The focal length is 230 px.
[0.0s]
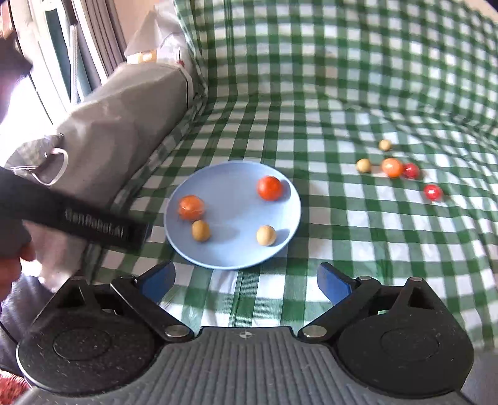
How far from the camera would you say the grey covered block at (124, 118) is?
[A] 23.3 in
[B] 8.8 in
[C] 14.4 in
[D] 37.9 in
[C] 14.4 in
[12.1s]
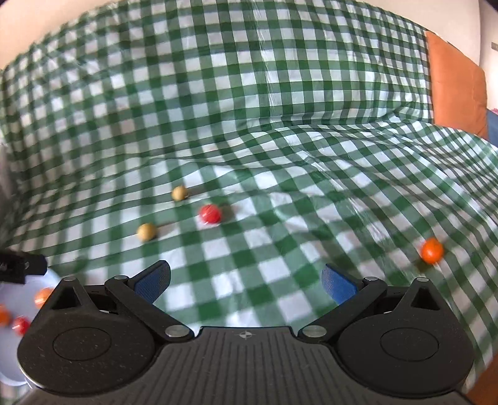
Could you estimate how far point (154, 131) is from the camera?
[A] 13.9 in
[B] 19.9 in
[B] 19.9 in
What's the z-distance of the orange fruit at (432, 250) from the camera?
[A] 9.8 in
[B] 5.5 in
[A] 9.8 in
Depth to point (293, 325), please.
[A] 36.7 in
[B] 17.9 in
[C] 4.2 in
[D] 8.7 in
[D] 8.7 in
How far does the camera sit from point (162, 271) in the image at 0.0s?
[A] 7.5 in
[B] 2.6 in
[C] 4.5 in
[C] 4.5 in
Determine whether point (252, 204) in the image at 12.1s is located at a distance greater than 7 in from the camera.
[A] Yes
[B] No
[A] Yes
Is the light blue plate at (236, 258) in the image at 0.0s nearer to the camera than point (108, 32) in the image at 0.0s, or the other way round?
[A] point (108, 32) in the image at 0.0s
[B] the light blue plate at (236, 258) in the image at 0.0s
[B] the light blue plate at (236, 258) in the image at 0.0s
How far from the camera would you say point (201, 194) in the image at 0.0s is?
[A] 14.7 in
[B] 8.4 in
[A] 14.7 in
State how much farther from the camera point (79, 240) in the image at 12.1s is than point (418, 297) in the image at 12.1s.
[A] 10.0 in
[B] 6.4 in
[A] 10.0 in
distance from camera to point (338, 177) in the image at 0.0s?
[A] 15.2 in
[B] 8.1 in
[A] 15.2 in
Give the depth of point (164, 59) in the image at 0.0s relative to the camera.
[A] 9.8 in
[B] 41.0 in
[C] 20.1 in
[C] 20.1 in
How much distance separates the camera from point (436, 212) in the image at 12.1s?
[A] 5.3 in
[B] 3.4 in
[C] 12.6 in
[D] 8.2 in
[C] 12.6 in
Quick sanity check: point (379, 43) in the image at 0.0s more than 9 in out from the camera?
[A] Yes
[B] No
[A] Yes
